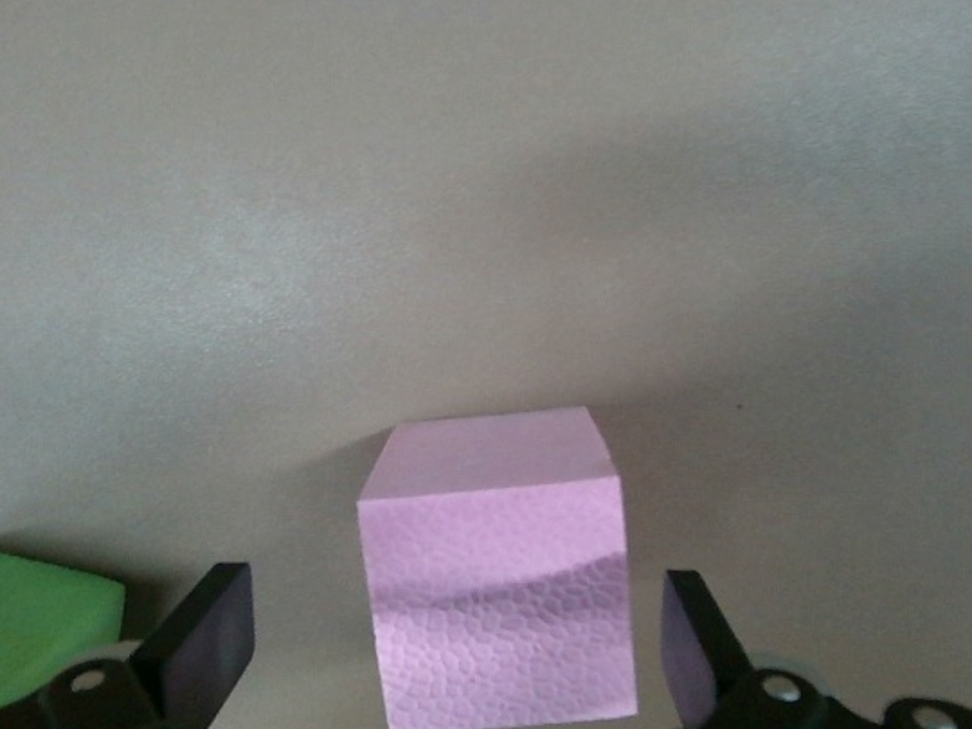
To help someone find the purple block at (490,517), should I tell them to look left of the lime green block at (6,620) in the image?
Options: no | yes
no
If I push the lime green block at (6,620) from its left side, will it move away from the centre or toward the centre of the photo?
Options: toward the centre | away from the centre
toward the centre
